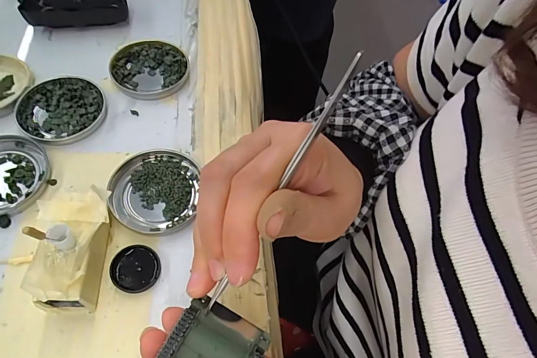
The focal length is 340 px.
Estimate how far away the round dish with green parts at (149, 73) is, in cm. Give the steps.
Edges: (109, 69), (188, 69)
Actual size ≈ 8.3 cm
Apparent size = 188 - 109 = 79 px
Distance = focal length * actual size / apparent size = 340 * 8.3 / 79 = 35.7 cm
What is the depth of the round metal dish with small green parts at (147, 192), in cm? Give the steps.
Edges: (107, 189), (198, 189)
Actual size ≈ 7.7 cm
Apparent size = 198 - 107 = 91 px
Distance = focal length * actual size / apparent size = 340 * 7.7 / 91 = 28.8 cm
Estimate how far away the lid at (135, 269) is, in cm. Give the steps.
Edges: (109, 269), (161, 269)
Actual size ≈ 3.9 cm
Apparent size = 161 - 109 = 52 px
Distance = focal length * actual size / apparent size = 340 * 3.9 / 52 = 25.5 cm
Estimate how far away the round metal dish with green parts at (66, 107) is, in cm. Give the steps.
Edges: (15, 111), (106, 111)
Actual size ≈ 8.7 cm
Apparent size = 106 - 15 = 91 px
Distance = focal length * actual size / apparent size = 340 * 8.7 / 91 = 32.5 cm
